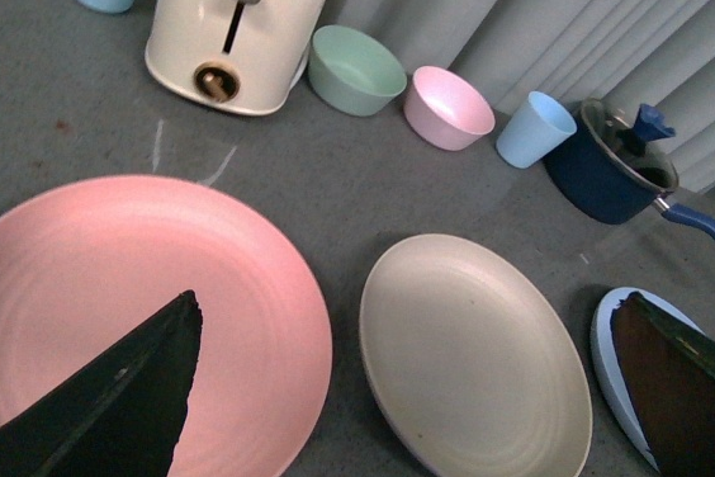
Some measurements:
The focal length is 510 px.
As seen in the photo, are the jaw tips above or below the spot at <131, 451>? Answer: Above.
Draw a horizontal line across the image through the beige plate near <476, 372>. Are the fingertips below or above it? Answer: Above.
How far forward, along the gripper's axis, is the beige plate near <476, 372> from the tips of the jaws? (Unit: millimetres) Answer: Roughly 214 millimetres.
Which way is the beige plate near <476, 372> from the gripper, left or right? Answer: Right.
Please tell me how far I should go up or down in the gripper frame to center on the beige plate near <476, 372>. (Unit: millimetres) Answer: 257 millimetres down.
